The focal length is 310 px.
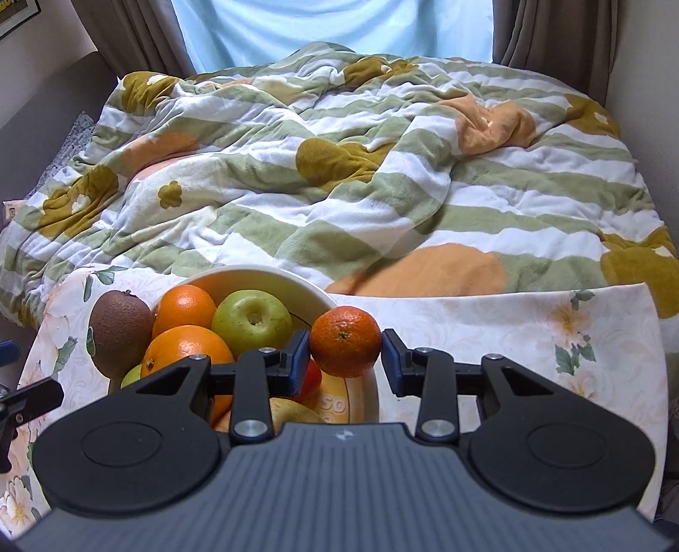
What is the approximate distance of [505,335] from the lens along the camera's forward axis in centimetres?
19.9

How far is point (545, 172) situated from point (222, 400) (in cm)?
64.0

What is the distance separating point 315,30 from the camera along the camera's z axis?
0.986m

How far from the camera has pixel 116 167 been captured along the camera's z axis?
27.24 inches

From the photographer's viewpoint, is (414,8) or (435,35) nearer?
(414,8)

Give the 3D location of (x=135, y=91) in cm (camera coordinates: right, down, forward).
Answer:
(-65.7, -57.8, 73.0)

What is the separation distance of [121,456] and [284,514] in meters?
0.032

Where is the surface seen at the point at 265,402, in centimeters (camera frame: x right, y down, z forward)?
(-1.7, 3.0, 6.9)

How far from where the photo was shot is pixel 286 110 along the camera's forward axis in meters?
0.669

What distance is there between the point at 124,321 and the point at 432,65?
93.1 centimetres

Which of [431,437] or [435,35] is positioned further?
[435,35]

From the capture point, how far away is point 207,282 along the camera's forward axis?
0.220m

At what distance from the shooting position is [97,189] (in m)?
0.706

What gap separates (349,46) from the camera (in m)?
1.022

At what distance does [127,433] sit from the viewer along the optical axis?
4.8 centimetres

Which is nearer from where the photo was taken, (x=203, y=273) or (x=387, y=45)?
(x=203, y=273)

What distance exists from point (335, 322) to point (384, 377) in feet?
0.286
